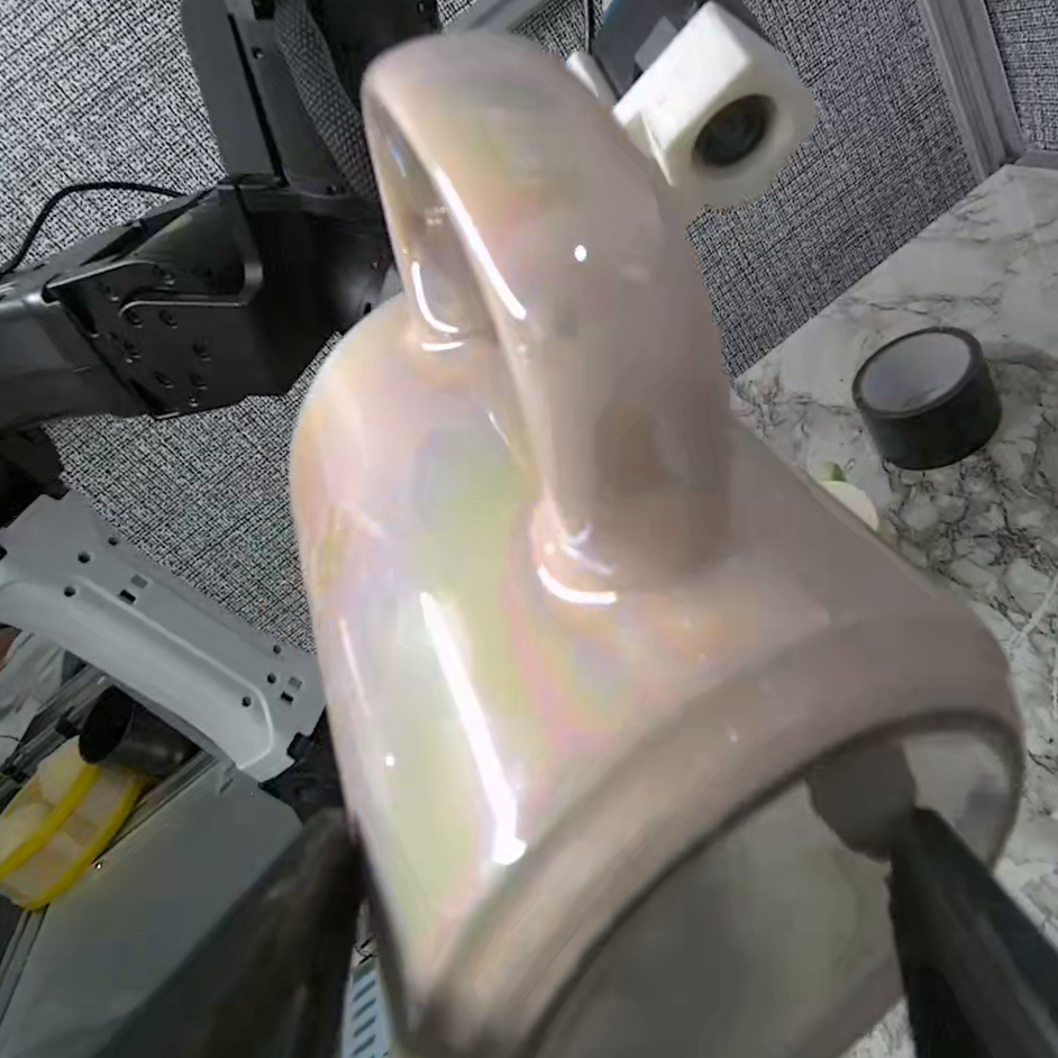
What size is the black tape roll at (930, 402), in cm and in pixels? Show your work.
True size ≈ 10.4 cm
Edge pixels: (900, 336), (956, 460)
Apparent size = √((956 - 900)² + (460 - 336)²) = 136 px
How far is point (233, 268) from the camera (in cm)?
26.4
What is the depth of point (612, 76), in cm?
17.6
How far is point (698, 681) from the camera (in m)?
0.070
